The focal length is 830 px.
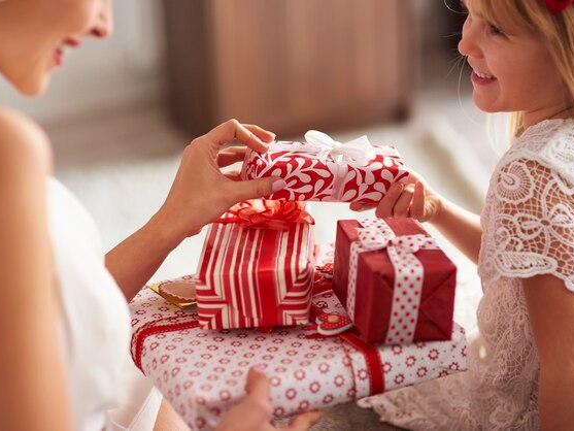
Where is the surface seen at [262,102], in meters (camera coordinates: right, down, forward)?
(-0.09, -0.40, 2.97)

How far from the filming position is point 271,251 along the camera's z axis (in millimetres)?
1166

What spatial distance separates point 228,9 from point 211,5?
2.3 inches

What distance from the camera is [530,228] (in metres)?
1.17

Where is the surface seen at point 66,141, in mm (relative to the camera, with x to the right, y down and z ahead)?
(-836, -279, 3151)

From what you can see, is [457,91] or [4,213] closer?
[4,213]

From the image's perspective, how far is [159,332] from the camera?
116cm

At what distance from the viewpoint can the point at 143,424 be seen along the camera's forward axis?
4.28ft

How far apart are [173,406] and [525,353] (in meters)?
0.56

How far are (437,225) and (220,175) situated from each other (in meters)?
0.46

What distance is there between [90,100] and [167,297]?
2.25 meters

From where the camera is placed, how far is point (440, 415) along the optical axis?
4.66ft

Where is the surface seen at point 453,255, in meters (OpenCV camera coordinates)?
(0.42, 0.10, 2.12)

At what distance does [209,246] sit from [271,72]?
1845 millimetres

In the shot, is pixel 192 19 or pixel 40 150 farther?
pixel 192 19

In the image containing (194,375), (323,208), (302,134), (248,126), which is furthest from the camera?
(302,134)

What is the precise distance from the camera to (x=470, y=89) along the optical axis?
342 centimetres

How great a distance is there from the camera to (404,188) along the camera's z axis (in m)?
1.28

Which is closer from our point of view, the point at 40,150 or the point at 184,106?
the point at 40,150

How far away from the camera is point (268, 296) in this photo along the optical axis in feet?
3.65

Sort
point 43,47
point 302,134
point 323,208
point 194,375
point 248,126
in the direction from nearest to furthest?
1. point 43,47
2. point 194,375
3. point 248,126
4. point 323,208
5. point 302,134

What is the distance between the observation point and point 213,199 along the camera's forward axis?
4.02 feet

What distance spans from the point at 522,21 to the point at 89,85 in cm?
242
